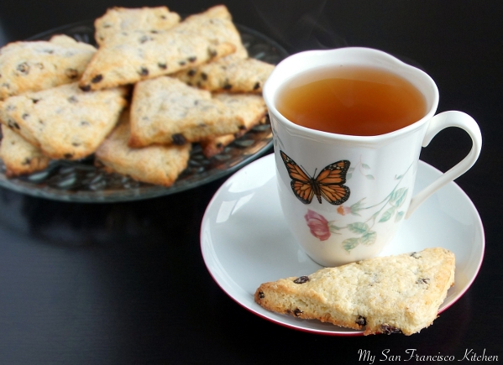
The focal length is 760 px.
camera distance the white saucer seen at (276, 252) minus the triangular scone seen at (369, 293) (centimeters): 6
the tea seen at (352, 101) distance to camera (centimeters): 39
depth reading for the white teacup seen at (356, 164) (centimeters): 36
